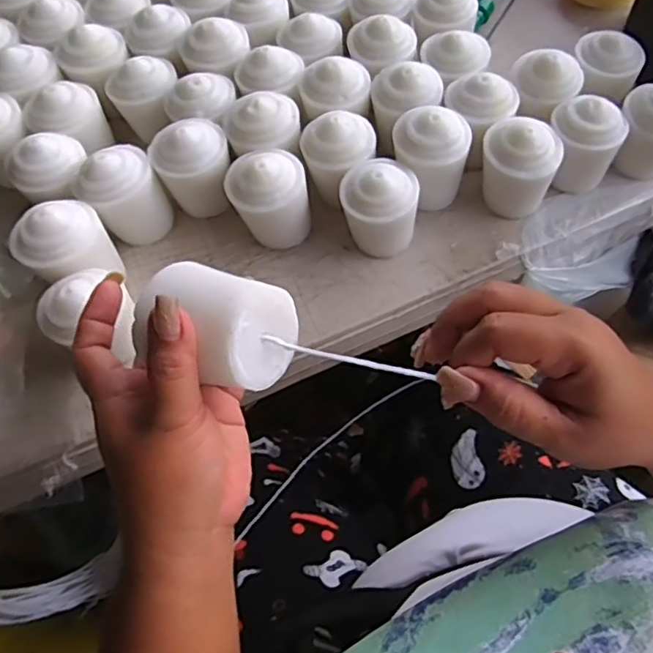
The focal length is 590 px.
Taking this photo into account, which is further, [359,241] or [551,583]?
[359,241]

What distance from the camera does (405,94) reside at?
0.444 meters

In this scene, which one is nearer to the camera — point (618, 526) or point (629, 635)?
point (629, 635)

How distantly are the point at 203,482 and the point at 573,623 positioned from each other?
16.9 centimetres

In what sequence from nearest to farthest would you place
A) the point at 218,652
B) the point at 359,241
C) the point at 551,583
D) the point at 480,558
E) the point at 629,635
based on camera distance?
1. the point at 629,635
2. the point at 551,583
3. the point at 218,652
4. the point at 480,558
5. the point at 359,241

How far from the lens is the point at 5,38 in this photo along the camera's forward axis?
53.8 cm

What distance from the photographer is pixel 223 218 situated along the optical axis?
19.56 inches

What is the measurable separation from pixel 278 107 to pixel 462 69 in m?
0.154

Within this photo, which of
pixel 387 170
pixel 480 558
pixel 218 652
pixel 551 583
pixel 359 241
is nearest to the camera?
pixel 551 583

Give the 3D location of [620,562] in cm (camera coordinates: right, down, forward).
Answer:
(13.0, 10.4, 24.8)

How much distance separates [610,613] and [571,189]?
33.5cm

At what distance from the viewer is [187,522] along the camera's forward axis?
0.877 ft

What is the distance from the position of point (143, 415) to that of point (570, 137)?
35.0 centimetres

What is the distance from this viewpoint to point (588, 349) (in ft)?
0.783

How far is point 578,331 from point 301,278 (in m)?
0.259

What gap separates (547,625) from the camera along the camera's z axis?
0.785 feet

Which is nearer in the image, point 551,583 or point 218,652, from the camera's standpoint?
point 551,583

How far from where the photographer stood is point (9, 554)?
2.467 feet

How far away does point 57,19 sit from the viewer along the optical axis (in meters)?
0.533

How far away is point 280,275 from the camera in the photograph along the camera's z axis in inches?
18.44

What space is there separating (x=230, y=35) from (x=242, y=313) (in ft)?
1.113

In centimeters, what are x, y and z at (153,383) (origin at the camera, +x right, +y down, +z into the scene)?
(-7.2, 2.4, 26.0)

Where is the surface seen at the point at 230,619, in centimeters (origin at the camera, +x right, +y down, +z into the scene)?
(-4.6, 14.7, 30.8)
